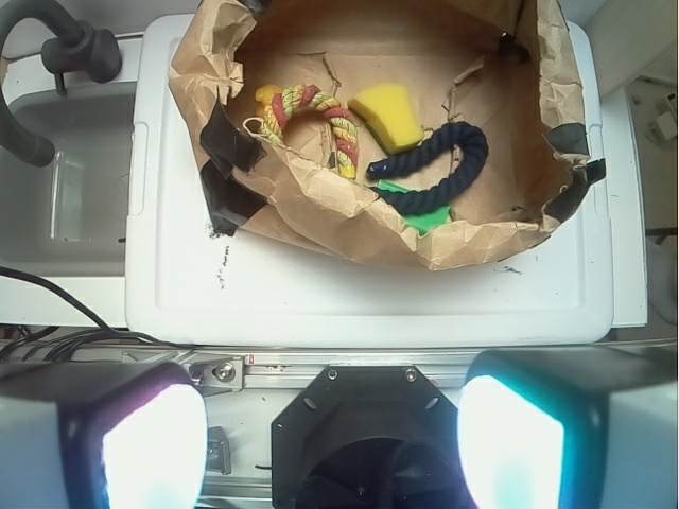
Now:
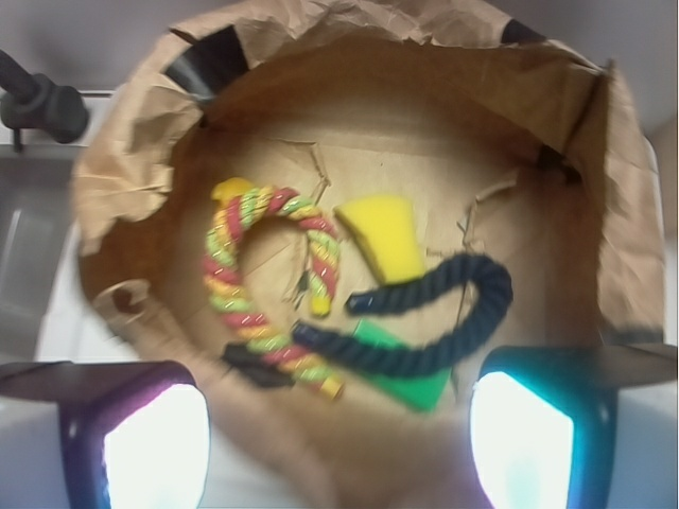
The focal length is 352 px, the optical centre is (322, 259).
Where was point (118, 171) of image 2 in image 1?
[204, 68]
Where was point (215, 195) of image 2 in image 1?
[258, 97]
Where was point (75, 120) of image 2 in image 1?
[114, 59]
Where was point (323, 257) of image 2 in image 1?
[345, 136]
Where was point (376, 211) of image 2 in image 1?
[381, 99]
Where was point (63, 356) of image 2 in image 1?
[145, 245]
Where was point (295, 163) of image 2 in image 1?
[311, 71]
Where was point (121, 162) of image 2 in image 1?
[208, 60]
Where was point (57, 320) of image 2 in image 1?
[135, 218]
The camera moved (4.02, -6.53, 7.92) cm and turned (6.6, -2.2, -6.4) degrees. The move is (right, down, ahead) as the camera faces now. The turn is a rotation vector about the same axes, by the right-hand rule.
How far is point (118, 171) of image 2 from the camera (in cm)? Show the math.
Same point in image 1: (204, 68)
Lens distortion: too large to triangulate
Estimated depth ≈ 15.6 cm
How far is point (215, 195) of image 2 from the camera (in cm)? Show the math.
Same point in image 1: (258, 97)
Lens distortion: small
Corrected for the turn = (258, 97) rotated by (-6.6, 2.2, 6.4) degrees = (290, 140)
Shift in x = 290 - 215 = 75 px
Pixels from centre = 290 - 322 = -32 px
Depth = (focal length * move right - pixels from centre * move ahead) / shift = (352 * 4.02 - (-32) * 7.92) / 75 = (1415.04 - (-253.44)) / 75 = 1668.48 / 75 = 22.2 cm
